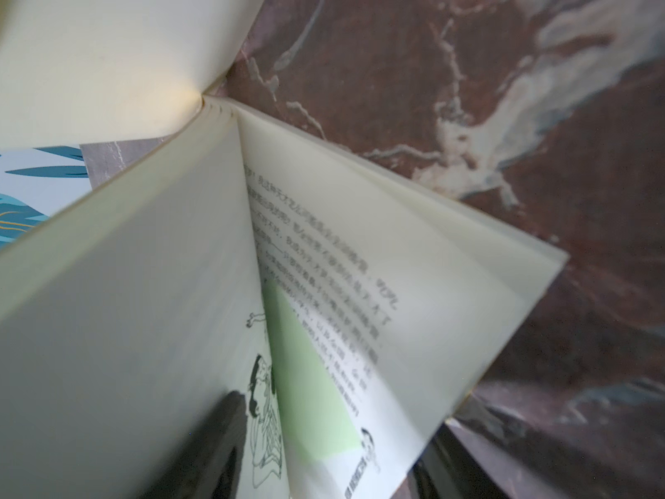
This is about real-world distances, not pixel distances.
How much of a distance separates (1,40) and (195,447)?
0.336 ft

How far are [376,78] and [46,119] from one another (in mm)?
110

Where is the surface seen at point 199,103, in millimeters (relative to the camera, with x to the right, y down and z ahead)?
(-63, -64, 128)

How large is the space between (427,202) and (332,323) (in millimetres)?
54

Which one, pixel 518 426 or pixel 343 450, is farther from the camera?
pixel 343 450

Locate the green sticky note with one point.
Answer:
(305, 389)

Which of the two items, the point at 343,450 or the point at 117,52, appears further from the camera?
the point at 343,450

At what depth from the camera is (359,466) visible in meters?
0.126

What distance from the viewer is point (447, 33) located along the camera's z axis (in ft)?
0.225

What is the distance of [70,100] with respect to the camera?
0.089 metres

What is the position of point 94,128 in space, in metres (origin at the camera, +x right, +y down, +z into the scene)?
(-0.095, -0.045, 0.107)

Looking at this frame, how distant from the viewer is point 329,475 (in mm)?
145

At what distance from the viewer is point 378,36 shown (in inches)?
3.13

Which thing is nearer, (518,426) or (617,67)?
(617,67)

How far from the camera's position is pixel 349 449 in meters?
0.128

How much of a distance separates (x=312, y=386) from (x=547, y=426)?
0.281 ft

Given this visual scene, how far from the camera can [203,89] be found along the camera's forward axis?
0.398ft

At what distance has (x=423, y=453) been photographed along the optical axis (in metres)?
0.082
